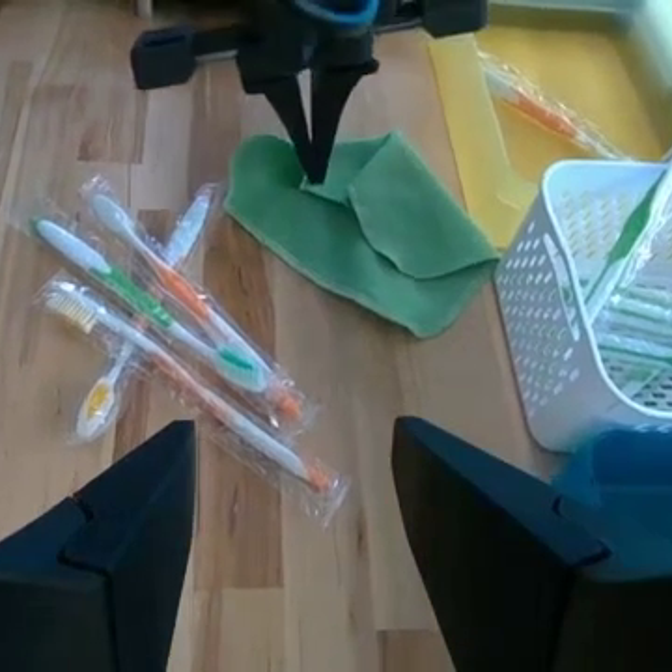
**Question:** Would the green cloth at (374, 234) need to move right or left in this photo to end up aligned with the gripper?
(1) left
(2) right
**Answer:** (1) left

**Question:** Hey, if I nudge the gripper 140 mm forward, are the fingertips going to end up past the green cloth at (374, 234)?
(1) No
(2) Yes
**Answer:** (1) No

